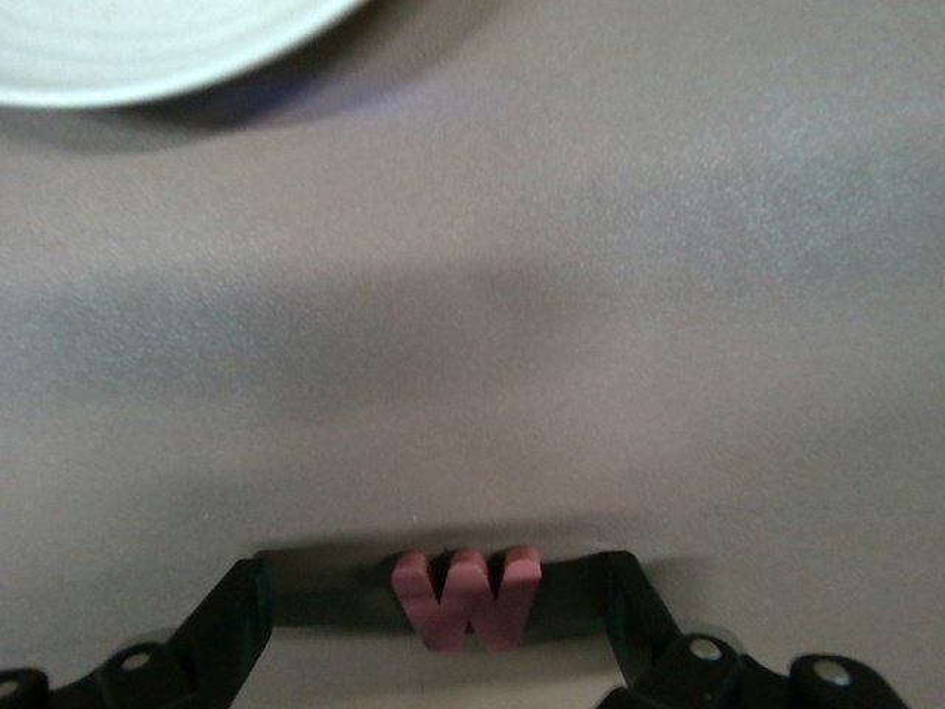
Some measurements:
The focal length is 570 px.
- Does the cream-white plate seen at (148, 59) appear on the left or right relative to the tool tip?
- Left.
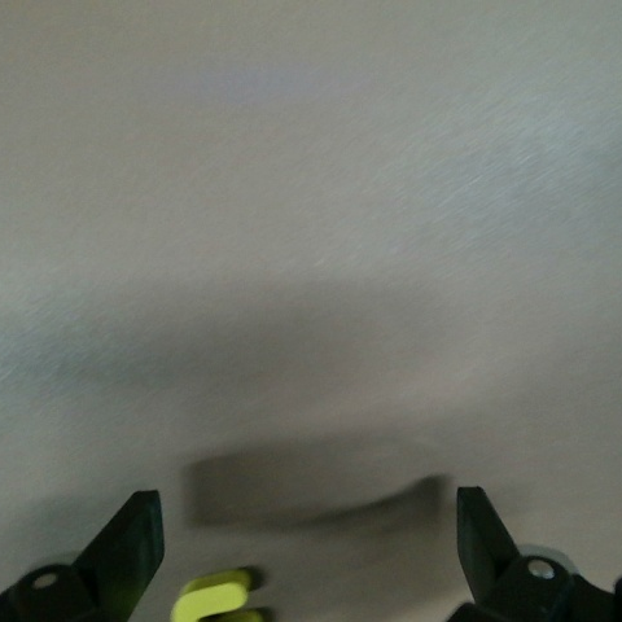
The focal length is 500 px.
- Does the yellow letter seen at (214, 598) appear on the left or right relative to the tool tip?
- Left.
